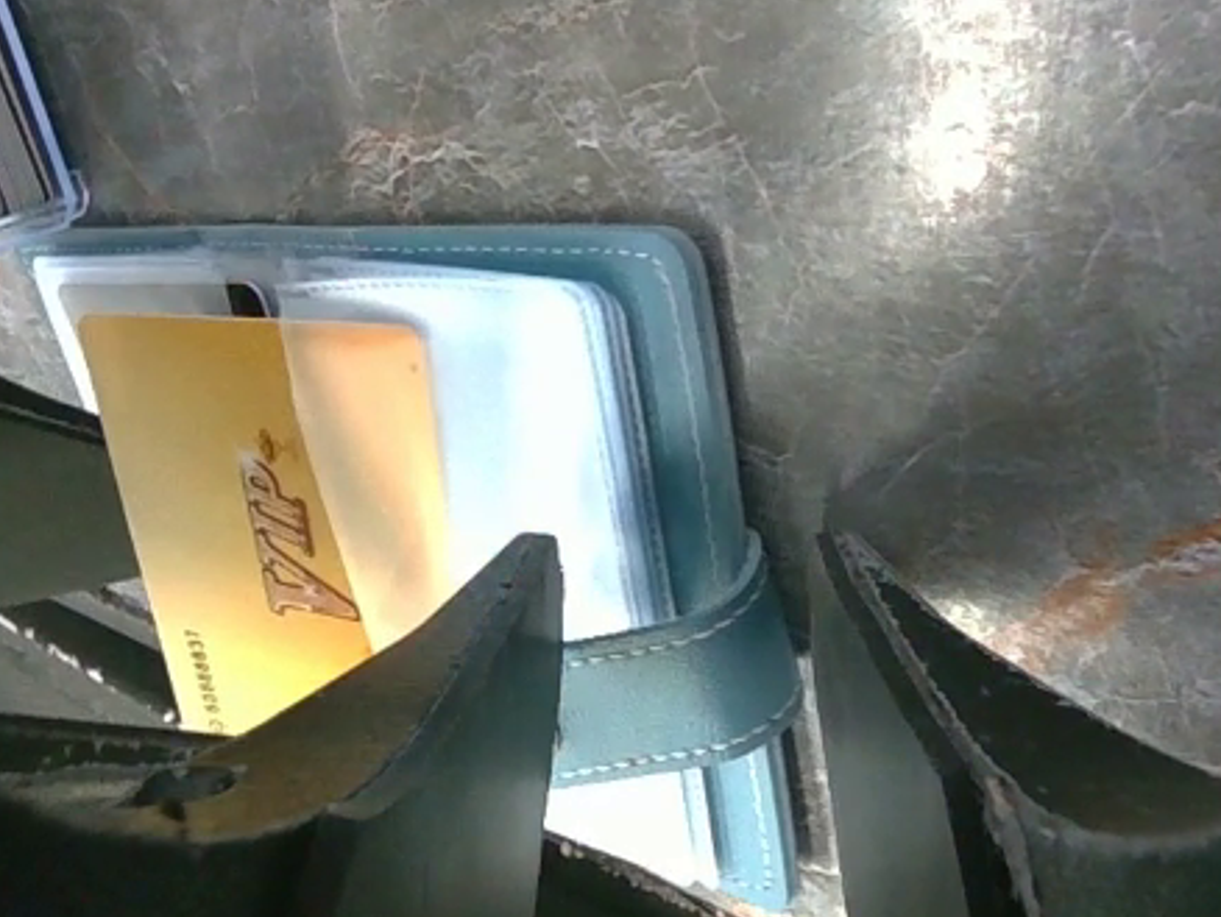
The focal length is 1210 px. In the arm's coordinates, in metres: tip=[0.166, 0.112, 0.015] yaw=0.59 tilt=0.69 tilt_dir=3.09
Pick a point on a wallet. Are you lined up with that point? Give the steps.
Wallet: at (603, 469)
Spot straight below the gripper: (714, 534)
Offset right in the picture ~ -0.014 m
Offset up in the picture ~ 0.008 m
Picture right, in the arm's axes = (cos(yaw), sin(yaw)) = (cos(0.59), sin(0.59)) = (0.831, 0.556)
Picture up, in the arm's axes = (-sin(yaw), cos(yaw)) = (-0.556, 0.831)
Move = offset right * picture right + offset up * picture up = -0.014 * (0.831, 0.556) + 0.008 * (-0.556, 0.831) = (-0.016, -0.001) m
Target = tip + move = (0.166, 0.112) + (-0.016, -0.001) = (0.150, 0.111) m
Length of the move = sqrt((-0.016)**2 + (-0.001)**2) = 0.016 m
Lined up (within 0.02 m)? 0.016 < 0.02, so yes
